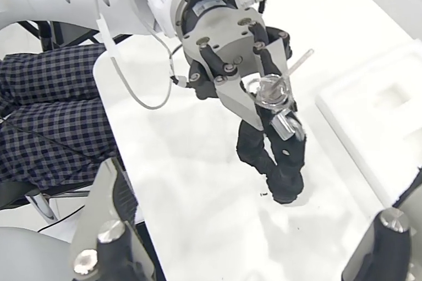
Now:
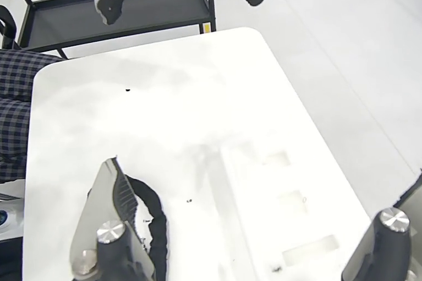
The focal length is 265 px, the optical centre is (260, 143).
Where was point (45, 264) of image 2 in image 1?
[181, 256]
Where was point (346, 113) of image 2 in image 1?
[408, 23]
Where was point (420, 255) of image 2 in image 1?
on the gripper
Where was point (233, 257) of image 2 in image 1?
[369, 213]
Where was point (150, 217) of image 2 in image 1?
[268, 190]
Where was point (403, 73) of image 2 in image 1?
out of view
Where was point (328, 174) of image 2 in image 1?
out of view
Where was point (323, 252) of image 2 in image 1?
out of view
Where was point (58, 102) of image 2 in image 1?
[127, 90]
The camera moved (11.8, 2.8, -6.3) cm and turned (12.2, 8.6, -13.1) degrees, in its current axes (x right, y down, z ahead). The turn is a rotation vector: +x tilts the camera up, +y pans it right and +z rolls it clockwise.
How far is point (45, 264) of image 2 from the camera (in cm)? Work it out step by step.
In image 1: (181, 256)
Lens distortion: too large to triangulate
Depth ~ 42.2 cm
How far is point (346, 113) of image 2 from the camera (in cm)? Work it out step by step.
In image 1: (408, 23)
Lens distortion: too large to triangulate
Depth ~ 143.6 cm
